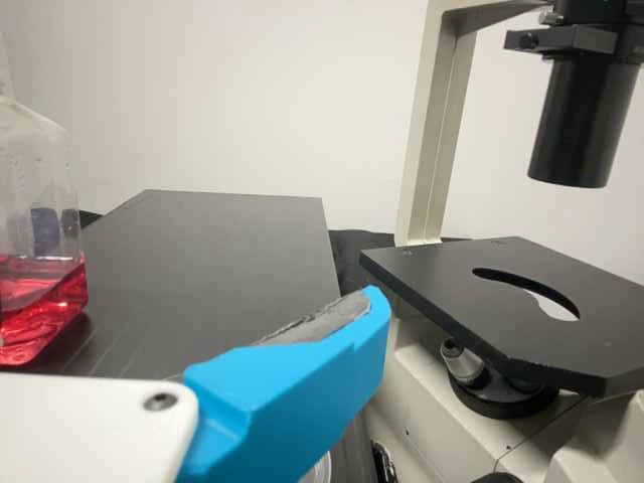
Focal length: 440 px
Comparing how far the spot at (131, 37) and the spot at (564, 334) are from the camera, the nearer is the spot at (564, 334).
The spot at (301, 74) is at a depth of 106.7 cm.
The depth gap between the spot at (537, 349) and the farther spot at (636, 162) is 80.6 cm.
The z-distance from the camera to the spot at (381, 66) is 107.2 cm.
